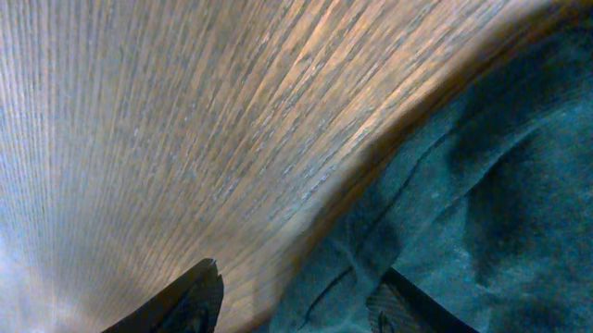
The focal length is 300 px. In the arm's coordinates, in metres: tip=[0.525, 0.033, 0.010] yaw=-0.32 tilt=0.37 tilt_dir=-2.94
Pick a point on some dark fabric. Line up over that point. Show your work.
Dark fabric: at (470, 217)
Going straight down, the gripper lands at: (306, 241)
Error right in the image ≈ 0.045 m
Error up in the image ≈ 0.026 m
Image right, in the arm's axes = (cos(yaw), sin(yaw)) = (cos(-0.32), sin(-0.32)) = (0.949, -0.315)
Image up, in the arm's axes = (-sin(yaw), cos(yaw)) = (0.315, 0.949)
Move = error right × image right + error up × image up = 0.045 × (0.949, -0.315) + 0.026 × (0.315, 0.949) = (0.051, 0.010) m
New position = tip + move = (0.525, 0.033) + (0.051, 0.010) = (0.576, 0.043) m
Length of the move = √(0.051² + 0.010²) = 0.052 m
Lined up before the move (within 0.02 m)? 0.052 ≥ 0.02, so no
